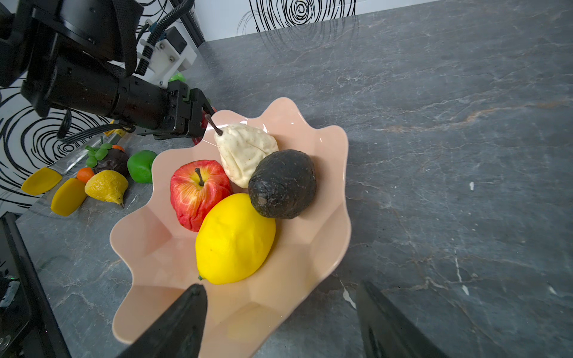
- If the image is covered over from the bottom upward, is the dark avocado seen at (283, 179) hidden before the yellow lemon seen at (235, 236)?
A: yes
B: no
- B: no
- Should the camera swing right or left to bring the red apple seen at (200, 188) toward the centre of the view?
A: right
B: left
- B: left
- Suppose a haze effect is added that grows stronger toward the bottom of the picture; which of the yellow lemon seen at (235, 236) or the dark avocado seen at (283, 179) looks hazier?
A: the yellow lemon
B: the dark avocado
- A: the yellow lemon
